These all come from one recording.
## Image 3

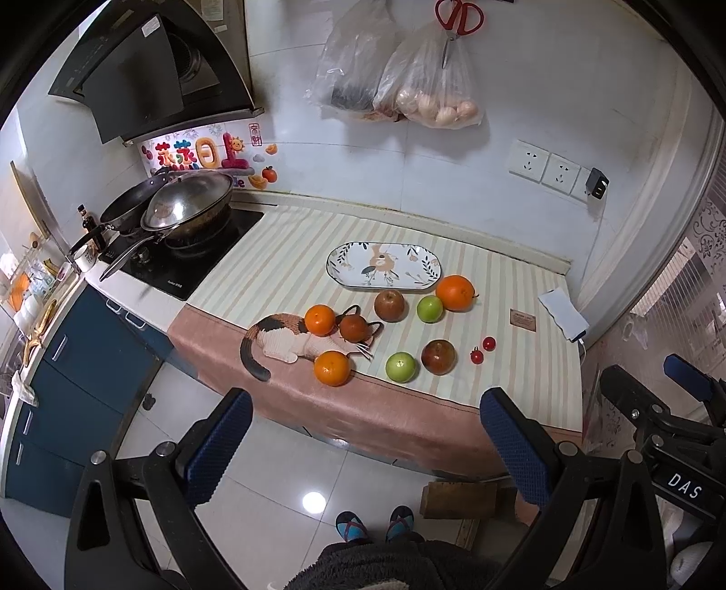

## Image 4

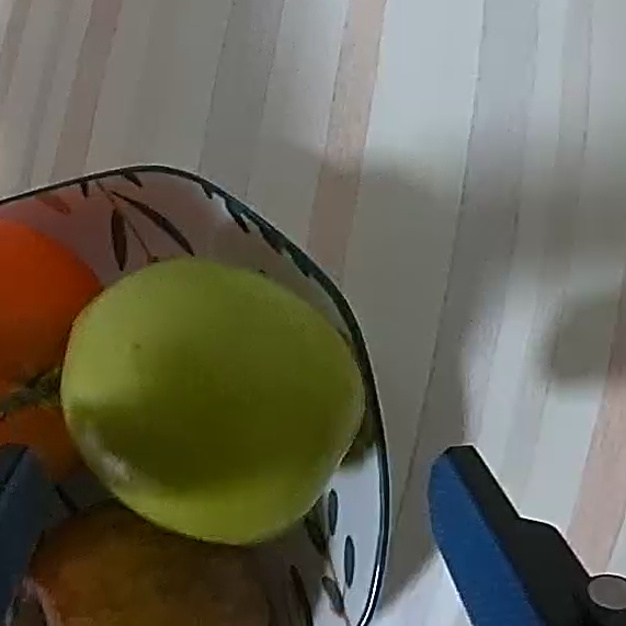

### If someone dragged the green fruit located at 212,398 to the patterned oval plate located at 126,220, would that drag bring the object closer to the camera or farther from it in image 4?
farther

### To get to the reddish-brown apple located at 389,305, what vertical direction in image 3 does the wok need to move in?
down

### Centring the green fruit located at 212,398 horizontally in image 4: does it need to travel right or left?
right

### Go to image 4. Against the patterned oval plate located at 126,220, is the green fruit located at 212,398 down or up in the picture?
down

